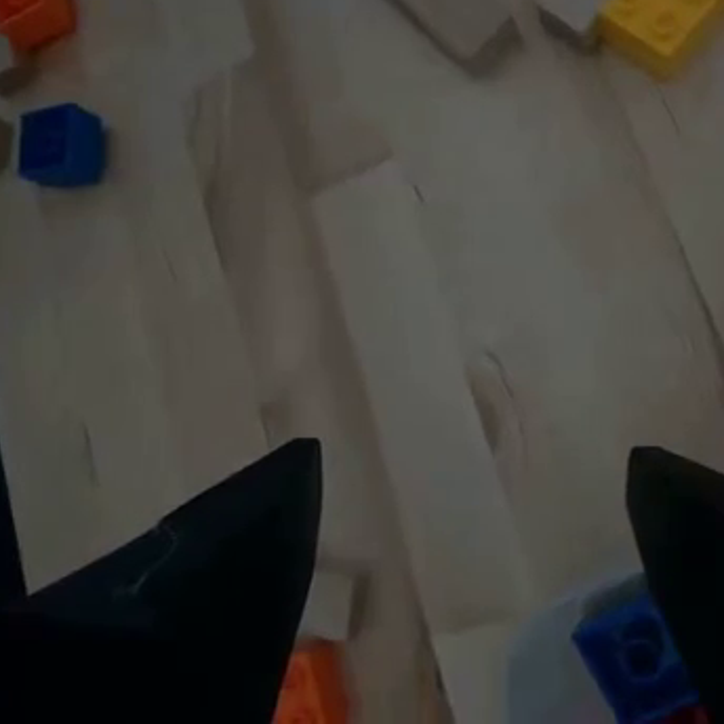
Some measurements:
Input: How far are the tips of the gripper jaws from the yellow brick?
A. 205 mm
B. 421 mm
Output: A.
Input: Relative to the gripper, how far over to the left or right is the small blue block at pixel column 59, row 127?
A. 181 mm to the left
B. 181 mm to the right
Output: A.
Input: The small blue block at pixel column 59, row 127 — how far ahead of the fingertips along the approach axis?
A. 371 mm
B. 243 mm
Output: B.
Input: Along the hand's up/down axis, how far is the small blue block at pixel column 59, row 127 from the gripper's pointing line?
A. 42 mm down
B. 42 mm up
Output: B.
